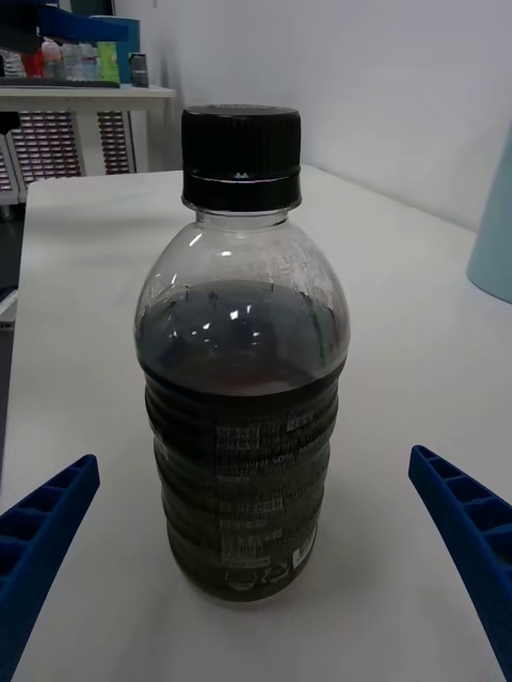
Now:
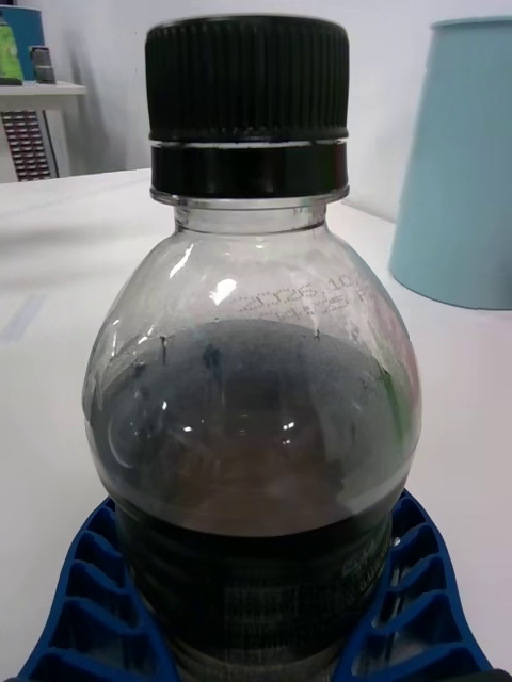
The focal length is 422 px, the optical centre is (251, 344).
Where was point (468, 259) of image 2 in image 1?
out of view
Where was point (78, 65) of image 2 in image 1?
[167, 71]
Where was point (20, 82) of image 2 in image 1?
[118, 85]
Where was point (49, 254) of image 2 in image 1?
[148, 237]
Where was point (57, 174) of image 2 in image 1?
[135, 171]
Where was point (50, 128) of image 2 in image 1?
[133, 127]
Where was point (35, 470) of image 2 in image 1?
hidden
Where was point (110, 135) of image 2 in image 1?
hidden
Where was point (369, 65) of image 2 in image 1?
[461, 76]
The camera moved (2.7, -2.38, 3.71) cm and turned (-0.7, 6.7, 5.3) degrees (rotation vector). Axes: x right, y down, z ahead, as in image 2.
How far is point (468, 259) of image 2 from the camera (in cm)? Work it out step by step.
In image 1: out of view, so can't triangulate
Depth ≈ 37.1 cm
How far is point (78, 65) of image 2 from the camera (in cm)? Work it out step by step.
In image 1: (167, 71)
Lens distortion: too large to triangulate
Depth ≈ 165.5 cm
